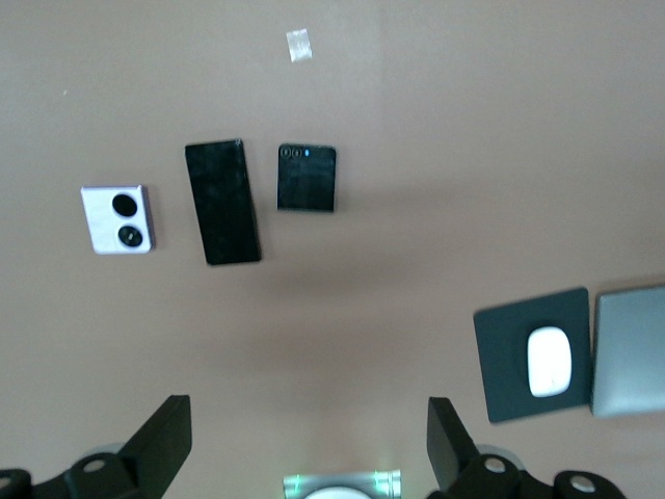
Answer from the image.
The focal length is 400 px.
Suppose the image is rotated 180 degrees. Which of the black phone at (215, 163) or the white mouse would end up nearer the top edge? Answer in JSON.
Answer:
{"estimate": "the white mouse"}
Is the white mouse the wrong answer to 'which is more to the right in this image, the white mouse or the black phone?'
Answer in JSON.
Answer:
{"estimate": "no"}
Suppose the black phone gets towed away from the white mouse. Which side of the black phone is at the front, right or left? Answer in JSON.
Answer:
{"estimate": "left"}
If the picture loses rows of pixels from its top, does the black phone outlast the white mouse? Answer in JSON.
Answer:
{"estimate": "no"}
